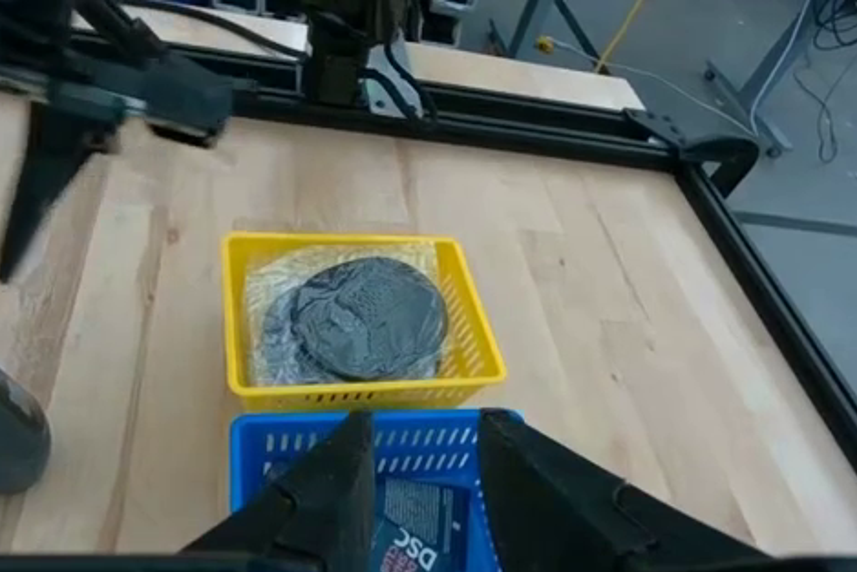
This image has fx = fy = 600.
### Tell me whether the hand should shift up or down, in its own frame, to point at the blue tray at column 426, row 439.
down

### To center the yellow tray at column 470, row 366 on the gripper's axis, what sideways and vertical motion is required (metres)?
right by 0.051 m; down by 0.087 m

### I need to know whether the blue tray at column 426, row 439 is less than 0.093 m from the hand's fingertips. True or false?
false

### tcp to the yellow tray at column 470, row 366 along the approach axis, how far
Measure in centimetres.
22.8 cm

